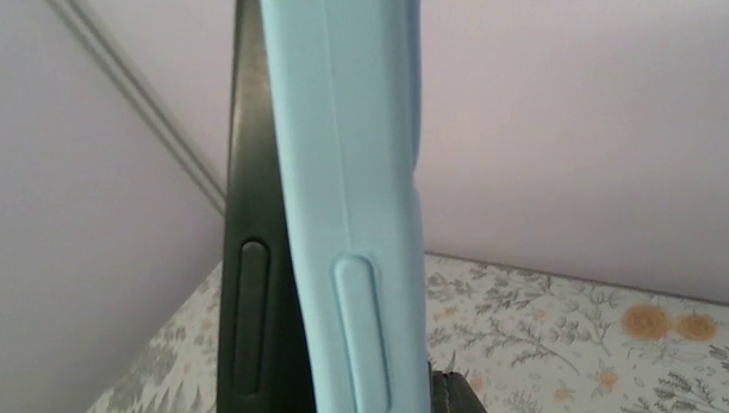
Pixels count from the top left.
### Please compare the point at (718, 399) and the point at (14, 79) and say which is nearer to the camera. Format: JSON
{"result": "point at (718, 399)"}

### Give me the depth of the point at (699, 106). Answer in inches. Format: JSON
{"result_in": 12.6}

### Quick one: the point at (718, 321) or the point at (230, 381), which is farther out from the camera? Format: JSON
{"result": "point at (718, 321)"}

### Who's farther from the camera here, the point at (47, 173) or the point at (471, 146)? Format: JSON
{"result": "point at (47, 173)"}

